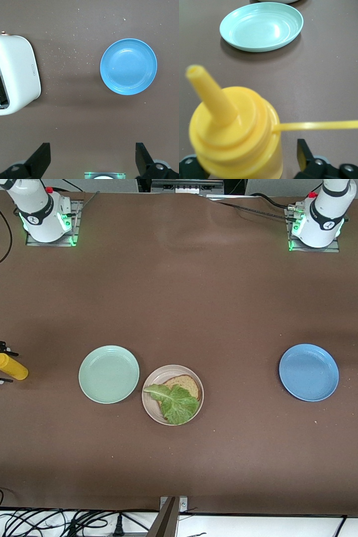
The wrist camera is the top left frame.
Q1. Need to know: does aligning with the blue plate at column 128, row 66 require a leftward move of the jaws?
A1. No

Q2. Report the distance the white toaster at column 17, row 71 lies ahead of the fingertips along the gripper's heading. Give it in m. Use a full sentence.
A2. The white toaster at column 17, row 71 lies ahead of the gripper tips, along the gripper axis, by 0.250 m.

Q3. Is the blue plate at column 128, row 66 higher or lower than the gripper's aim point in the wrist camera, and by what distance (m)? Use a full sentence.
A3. The up/down offset of the blue plate at column 128, row 66 from the tool axis, in the end effector's frame, is 0.119 m up.

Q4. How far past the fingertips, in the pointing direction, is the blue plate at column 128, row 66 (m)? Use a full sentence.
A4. Only counting the approach direction, the blue plate at column 128, row 66 is forward of the fingertip plane by 0.365 m.

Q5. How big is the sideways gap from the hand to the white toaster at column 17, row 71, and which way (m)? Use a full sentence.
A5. To be in line with the white toaster at column 17, row 71, the fingertips should slide 0.229 m to the left.

